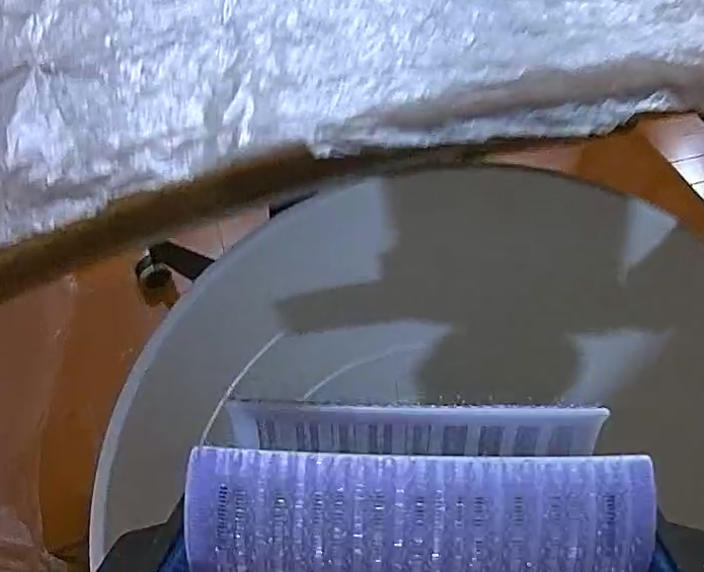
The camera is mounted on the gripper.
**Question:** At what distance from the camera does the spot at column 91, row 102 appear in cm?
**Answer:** 9.6 centimeters

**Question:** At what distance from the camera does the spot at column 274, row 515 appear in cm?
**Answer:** 8.0 centimeters

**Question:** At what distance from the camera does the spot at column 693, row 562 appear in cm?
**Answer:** 7.3 centimeters

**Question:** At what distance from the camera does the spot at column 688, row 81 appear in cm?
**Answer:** 11.1 centimeters

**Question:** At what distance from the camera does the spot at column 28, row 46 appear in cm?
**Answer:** 10.5 centimeters

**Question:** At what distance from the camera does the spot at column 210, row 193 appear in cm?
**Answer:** 9.3 centimeters

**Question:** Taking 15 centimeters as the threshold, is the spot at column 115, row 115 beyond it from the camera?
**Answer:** no

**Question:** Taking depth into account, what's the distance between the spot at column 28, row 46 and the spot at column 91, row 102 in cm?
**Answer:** 2.8 centimeters

